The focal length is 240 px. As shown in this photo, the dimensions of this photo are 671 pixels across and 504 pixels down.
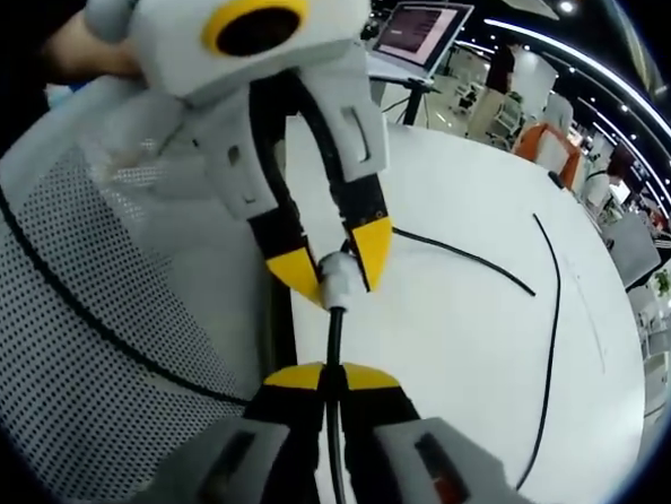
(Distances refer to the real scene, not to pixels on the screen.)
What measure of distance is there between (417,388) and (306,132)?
1.537 ft

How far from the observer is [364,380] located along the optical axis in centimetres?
8.9

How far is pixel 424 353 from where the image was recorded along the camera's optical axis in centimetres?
21.1

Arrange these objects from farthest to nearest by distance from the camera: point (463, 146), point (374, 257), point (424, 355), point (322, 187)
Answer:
point (463, 146)
point (322, 187)
point (424, 355)
point (374, 257)

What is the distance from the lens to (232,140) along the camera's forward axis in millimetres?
88

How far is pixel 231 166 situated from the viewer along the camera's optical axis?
0.093m

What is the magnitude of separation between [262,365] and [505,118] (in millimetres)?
4050

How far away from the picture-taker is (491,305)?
25.4 centimetres

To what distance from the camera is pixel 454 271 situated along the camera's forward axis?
0.278 metres

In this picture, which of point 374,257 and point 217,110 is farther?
point 374,257

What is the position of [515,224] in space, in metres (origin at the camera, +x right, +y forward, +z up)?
(0.357, 0.372, 0.058)

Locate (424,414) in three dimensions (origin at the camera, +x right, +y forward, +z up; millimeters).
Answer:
(83, 173, -150)

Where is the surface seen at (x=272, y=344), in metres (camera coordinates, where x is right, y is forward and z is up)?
(-0.060, 0.209, -0.087)

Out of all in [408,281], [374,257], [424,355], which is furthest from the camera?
[408,281]

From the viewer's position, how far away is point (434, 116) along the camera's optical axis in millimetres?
2929

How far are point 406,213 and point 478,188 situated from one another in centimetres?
23.0

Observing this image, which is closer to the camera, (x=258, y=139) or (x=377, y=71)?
(x=258, y=139)

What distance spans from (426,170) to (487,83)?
3.246 meters

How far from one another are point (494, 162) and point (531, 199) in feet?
0.508

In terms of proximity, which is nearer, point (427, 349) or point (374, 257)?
point (374, 257)

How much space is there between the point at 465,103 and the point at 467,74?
2.898 feet

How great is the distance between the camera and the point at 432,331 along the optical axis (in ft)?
0.742

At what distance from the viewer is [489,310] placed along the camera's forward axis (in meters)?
0.249
